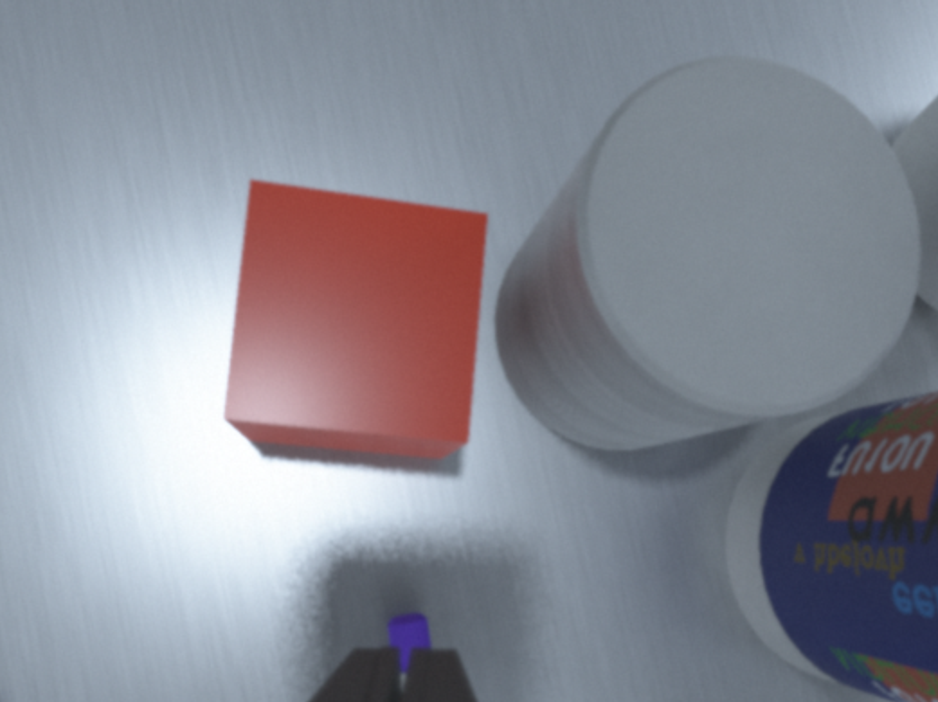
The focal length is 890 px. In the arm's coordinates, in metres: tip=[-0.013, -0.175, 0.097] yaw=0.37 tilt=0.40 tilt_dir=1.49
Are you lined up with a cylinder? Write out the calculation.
Cylinder: at (712, 260)
Spot straight below the gripper: (376, 616)
Error right in the picture ~ 0.041 m
Error up in the picture ~ 0.054 m
Picture right, in the arm's axes = (cos(yaw), sin(yaw)) = (cos(0.37), sin(0.37)) = (0.932, 0.362)
Picture up, in the arm's axes = (-sin(yaw), cos(yaw)) = (-0.362, 0.932)
Move = error right * picture right + error up * picture up = 0.041 * (0.932, 0.362) + 0.054 * (-0.362, 0.932) = (0.019, 0.065) m
New position = tip + move = (-0.013, -0.175) + (0.019, 0.065) = (0.006, -0.110) m
Length of the move = sqrt(0.019**2 + 0.065**2) = 0.068 m
Lined up (within 0.02 m)? 0.068 >= 0.02, so no
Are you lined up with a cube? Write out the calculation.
Cube: at (355, 323)
Spot straight below the gripper: (376, 616)
Error right in the picture ~ -0.006 m
Error up in the picture ~ 0.048 m
Picture right, in the arm's axes = (cos(yaw), sin(yaw)) = (cos(0.37), sin(0.37)) = (0.932, 0.362)
Picture up, in the arm's axes = (-sin(yaw), cos(yaw)) = (-0.362, 0.932)
Move = error right * picture right + error up * picture up = -0.006 * (0.932, 0.362) + 0.048 * (-0.362, 0.932) = (-0.023, 0.043) m
New position = tip + move = (-0.013, -0.175) + (-0.023, 0.043) = (-0.036, -0.132) m
Length of the move = sqrt((-0.023)**2 + 0.043**2) = 0.049 m
Lined up (within 0.02 m)? 0.049 >= 0.02, so no
